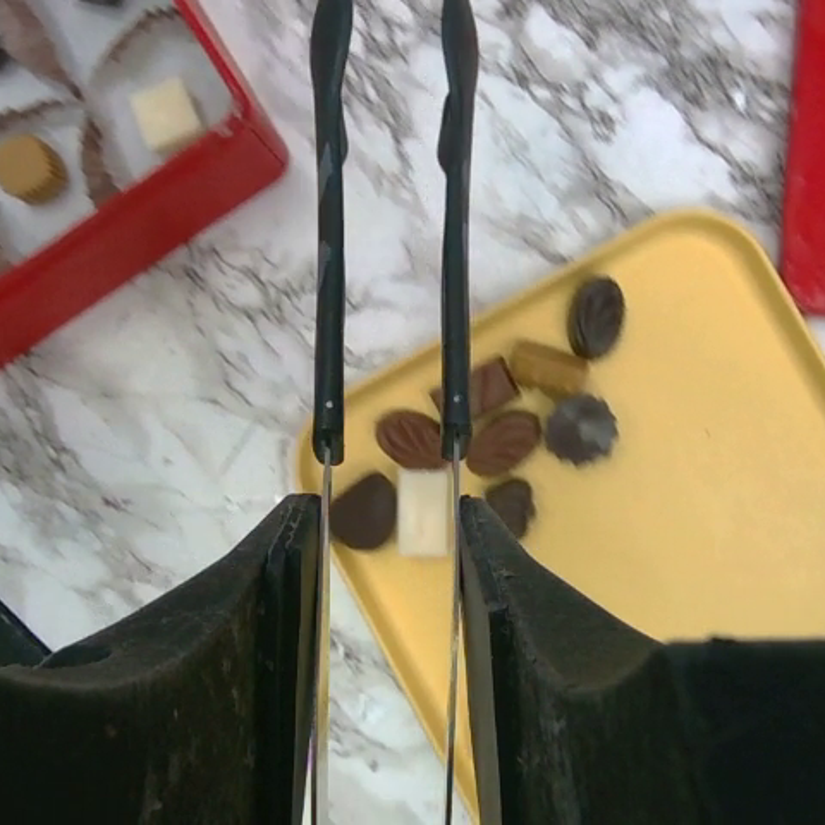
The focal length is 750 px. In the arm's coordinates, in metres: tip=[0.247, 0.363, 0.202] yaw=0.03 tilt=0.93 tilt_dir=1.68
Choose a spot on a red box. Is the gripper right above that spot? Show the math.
Red box: at (227, 167)
Going straight down, the gripper lands at: (454, 480)
Gap right in the image ~ -0.088 m
Gap up in the image ~ 0.131 m
Image right, in the arm's axes = (cos(yaw), sin(yaw)) = (cos(0.03), sin(0.03)) = (1.000, 0.030)
Image up, in the arm's axes = (-sin(yaw), cos(yaw)) = (-0.030, 1.000)
Move = gap right * image right + gap up * image up = -0.088 * (1.000, 0.030) + 0.131 * (-0.030, 1.000) = (-0.092, 0.128) m
Target = tip + move = (0.247, 0.363) + (-0.092, 0.128) = (0.155, 0.491) m
Length of the move = sqrt((-0.092)**2 + 0.128**2) = 0.158 m
Lined up (within 0.02 m)? 0.158 >= 0.02, so no
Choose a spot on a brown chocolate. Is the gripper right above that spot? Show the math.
Brown chocolate: at (506, 439)
Going straight down, the gripper lands at: (454, 480)
Gap right in the image ~ 0.024 m
Gap up in the image ~ 0.018 m
Image right, in the arm's axes = (cos(yaw), sin(yaw)) = (cos(0.03), sin(0.03)) = (1.000, 0.030)
Image up, in the arm's axes = (-sin(yaw), cos(yaw)) = (-0.030, 1.000)
Move = gap right * image right + gap up * image up = 0.024 * (1.000, 0.030) + 0.018 * (-0.030, 1.000) = (0.023, 0.019) m
Target = tip + move = (0.247, 0.363) + (0.023, 0.019) = (0.270, 0.382) m
Length of the move = sqrt(0.023**2 + 0.019**2) = 0.030 m
Lined up (within 0.02 m)? 0.030 >= 0.02, so no
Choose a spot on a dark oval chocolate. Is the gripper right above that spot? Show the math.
Dark oval chocolate: at (597, 308)
Going straight down, the gripper lands at: (454, 480)
Gap right in the image ~ 0.062 m
Gap up in the image ~ 0.072 m
Image right, in the arm's axes = (cos(yaw), sin(yaw)) = (cos(0.03), sin(0.03)) = (1.000, 0.030)
Image up, in the arm's axes = (-sin(yaw), cos(yaw)) = (-0.030, 1.000)
Move = gap right * image right + gap up * image up = 0.062 * (1.000, 0.030) + 0.072 * (-0.030, 1.000) = (0.060, 0.074) m
Target = tip + move = (0.247, 0.363) + (0.060, 0.074) = (0.307, 0.437) m
Length of the move = sqrt(0.060**2 + 0.074**2) = 0.095 m
Lined up (within 0.02 m)? 0.095 >= 0.02, so no
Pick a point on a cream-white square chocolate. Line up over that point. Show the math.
Cream-white square chocolate: at (162, 103)
Going straight down, the gripper lands at: (454, 480)
Gap right in the image ~ -0.125 m
Gap up in the image ~ 0.169 m
Image right, in the arm's axes = (cos(yaw), sin(yaw)) = (cos(0.03), sin(0.03)) = (1.000, 0.030)
Image up, in the arm's axes = (-sin(yaw), cos(yaw)) = (-0.030, 1.000)
Move = gap right * image right + gap up * image up = -0.125 * (1.000, 0.030) + 0.169 * (-0.030, 1.000) = (-0.130, 0.165) m
Target = tip + move = (0.247, 0.363) + (-0.130, 0.165) = (0.117, 0.528) m
Length of the move = sqrt((-0.130)**2 + 0.165**2) = 0.210 m
Lined up before the move (within 0.02 m)? 0.210 >= 0.02, so no
